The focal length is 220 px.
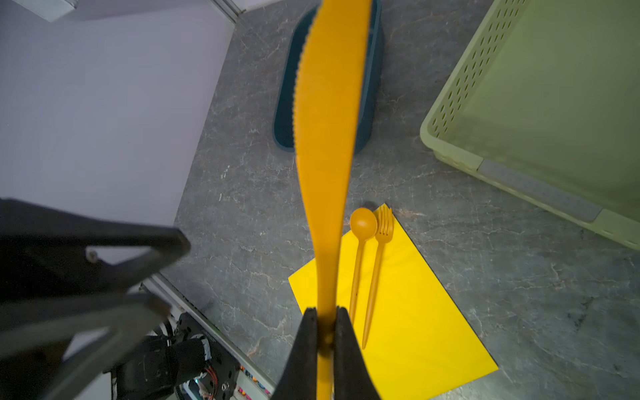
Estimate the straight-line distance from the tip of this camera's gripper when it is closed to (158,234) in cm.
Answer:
8.4

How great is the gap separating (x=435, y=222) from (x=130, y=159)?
0.66m

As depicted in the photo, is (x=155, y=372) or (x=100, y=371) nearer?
(x=100, y=371)

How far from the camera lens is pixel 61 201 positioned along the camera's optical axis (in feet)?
1.51

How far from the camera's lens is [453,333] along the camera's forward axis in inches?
10.02

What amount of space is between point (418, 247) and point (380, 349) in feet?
0.43

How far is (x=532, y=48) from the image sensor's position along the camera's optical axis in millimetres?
266

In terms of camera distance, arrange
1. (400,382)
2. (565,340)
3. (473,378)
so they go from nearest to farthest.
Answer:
(565,340)
(473,378)
(400,382)

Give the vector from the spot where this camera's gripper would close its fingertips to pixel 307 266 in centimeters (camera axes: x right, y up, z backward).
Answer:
(-2.4, -6.2, -27.0)

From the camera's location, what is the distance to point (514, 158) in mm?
255

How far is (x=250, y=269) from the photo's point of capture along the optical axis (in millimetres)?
430

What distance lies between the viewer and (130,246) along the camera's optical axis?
10.4cm

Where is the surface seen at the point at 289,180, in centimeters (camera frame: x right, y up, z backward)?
(-6.4, 2.1, -42.4)

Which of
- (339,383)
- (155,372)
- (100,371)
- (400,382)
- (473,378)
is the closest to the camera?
(339,383)

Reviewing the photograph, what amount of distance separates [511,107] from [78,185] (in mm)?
773

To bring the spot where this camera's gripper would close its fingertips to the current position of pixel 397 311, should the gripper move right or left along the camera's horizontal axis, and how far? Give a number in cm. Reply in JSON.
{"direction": "right", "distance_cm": 9.5}

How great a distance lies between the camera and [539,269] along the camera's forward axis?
0.23 metres

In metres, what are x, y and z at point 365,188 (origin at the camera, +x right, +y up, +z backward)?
(0.064, 0.007, -0.344)

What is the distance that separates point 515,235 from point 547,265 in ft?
0.12

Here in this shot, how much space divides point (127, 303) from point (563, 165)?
14.21 inches

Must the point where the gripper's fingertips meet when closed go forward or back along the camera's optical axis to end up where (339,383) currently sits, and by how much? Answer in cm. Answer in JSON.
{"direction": "back", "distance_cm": 3.8}

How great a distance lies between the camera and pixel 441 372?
9.94 inches

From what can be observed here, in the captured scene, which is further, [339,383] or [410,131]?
[410,131]

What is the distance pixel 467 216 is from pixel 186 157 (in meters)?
0.67

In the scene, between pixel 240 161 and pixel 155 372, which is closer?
pixel 155 372

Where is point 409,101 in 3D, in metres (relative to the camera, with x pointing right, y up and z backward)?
(0.127, 0.127, -0.335)

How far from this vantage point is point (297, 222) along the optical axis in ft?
1.30
